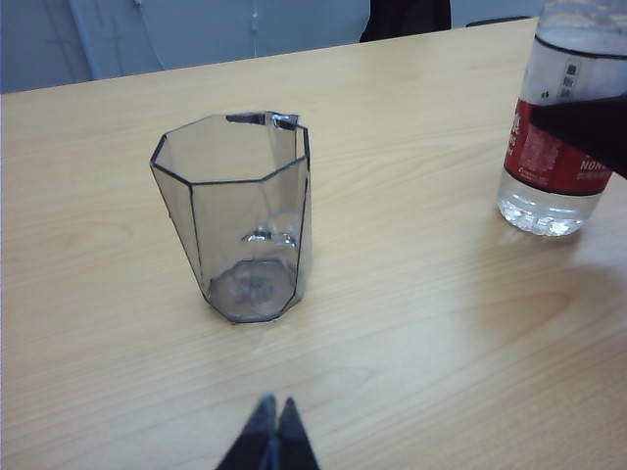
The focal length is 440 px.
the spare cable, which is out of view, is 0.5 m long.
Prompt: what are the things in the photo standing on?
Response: a light wooden tabletop

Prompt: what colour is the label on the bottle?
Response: the bottle's label is mostly red.

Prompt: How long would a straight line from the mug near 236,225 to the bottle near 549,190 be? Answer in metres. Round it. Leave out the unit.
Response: 0.21

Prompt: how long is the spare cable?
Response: the spare cable is 0.5 m long.

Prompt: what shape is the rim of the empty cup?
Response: a polygon, roughly octagonal

